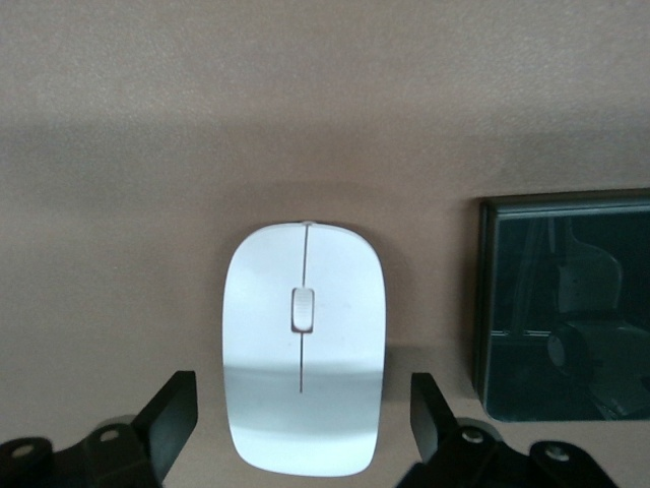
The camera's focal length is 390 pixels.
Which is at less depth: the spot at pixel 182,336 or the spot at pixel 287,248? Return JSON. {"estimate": "spot at pixel 287,248"}
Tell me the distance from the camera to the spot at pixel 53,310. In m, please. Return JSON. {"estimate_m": 0.160}
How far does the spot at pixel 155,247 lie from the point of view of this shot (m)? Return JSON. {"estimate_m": 0.149}
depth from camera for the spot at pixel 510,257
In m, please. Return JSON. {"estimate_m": 0.128}
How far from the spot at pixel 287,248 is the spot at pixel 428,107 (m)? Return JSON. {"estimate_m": 0.065}
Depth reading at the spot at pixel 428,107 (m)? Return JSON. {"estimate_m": 0.127}
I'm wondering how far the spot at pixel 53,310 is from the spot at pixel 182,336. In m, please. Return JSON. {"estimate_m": 0.054}
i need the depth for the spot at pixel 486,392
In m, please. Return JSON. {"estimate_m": 0.145}
